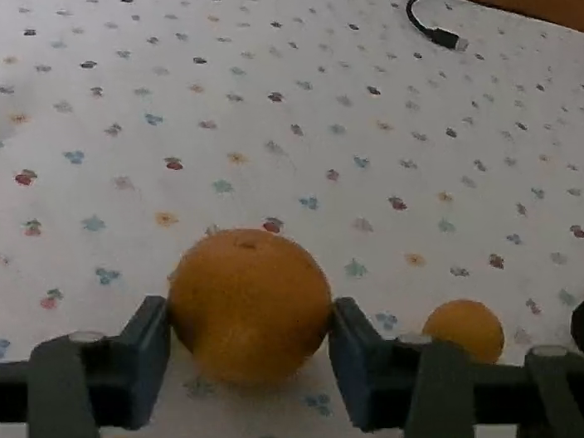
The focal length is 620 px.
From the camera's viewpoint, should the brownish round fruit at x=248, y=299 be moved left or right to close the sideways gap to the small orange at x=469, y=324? Right.
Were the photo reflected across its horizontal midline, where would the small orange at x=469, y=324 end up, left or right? Right.
